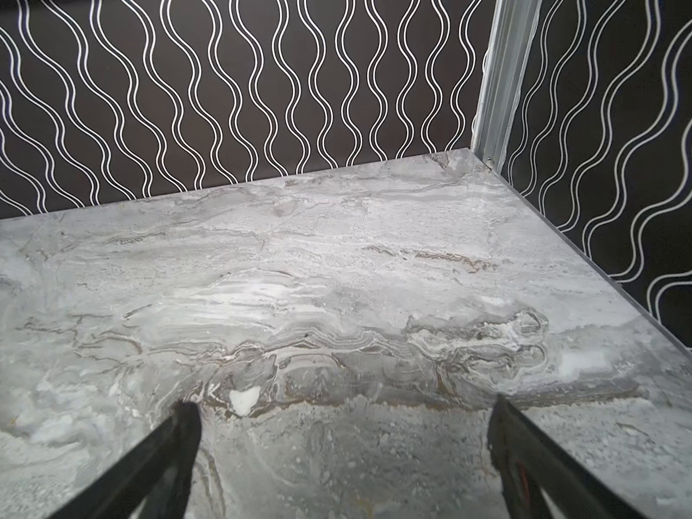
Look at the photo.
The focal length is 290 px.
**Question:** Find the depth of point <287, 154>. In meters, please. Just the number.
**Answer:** 0.444

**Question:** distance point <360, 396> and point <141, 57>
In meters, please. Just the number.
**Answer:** 0.449

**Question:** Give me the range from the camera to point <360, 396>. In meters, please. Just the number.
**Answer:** 0.193

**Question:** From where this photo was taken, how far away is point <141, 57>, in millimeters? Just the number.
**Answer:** 359

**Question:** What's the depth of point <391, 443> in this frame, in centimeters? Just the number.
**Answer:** 17.2

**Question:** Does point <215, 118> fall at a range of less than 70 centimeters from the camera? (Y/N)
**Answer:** Y

